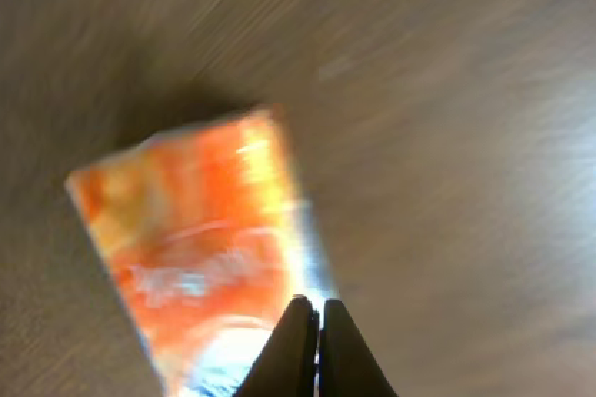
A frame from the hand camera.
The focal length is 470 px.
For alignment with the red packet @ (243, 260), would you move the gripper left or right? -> The red packet @ (243, 260)? left.
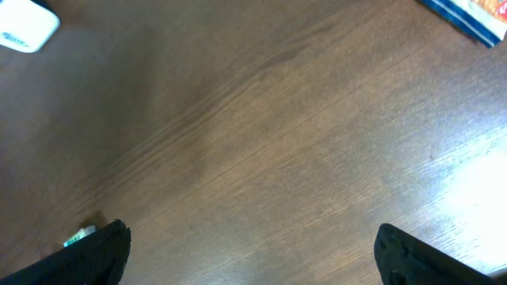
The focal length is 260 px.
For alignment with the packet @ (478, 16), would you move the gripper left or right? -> The packet @ (478, 16)? right.
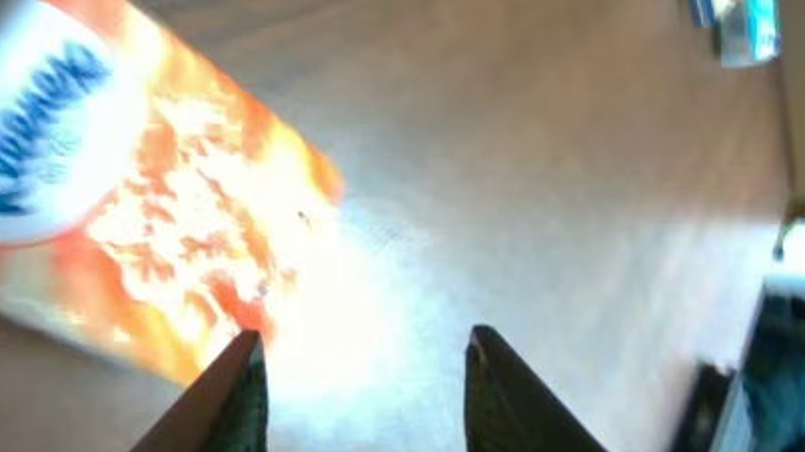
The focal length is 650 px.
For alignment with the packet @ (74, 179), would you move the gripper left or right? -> The packet @ (74, 179)? left.
